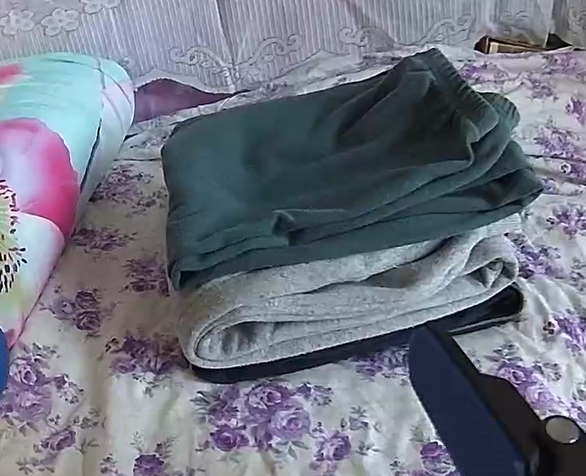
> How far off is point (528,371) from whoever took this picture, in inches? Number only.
11.4
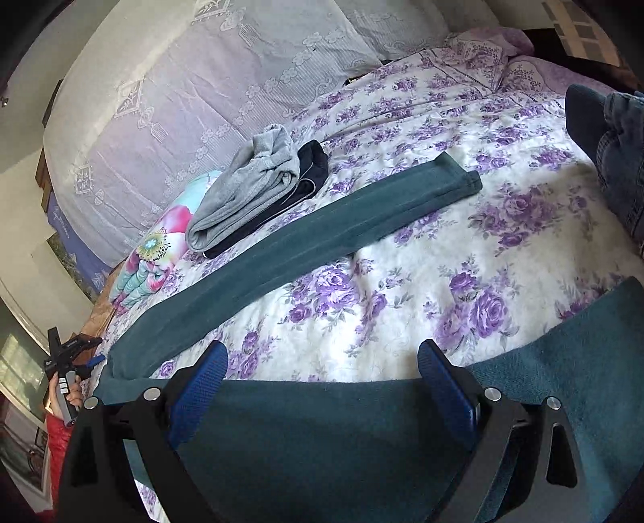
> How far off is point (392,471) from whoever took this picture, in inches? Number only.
3.0
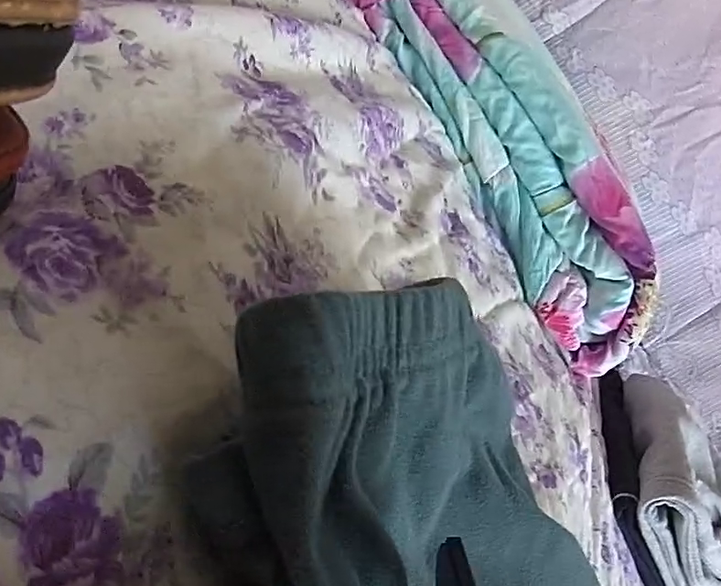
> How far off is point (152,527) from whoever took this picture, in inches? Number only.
3.2
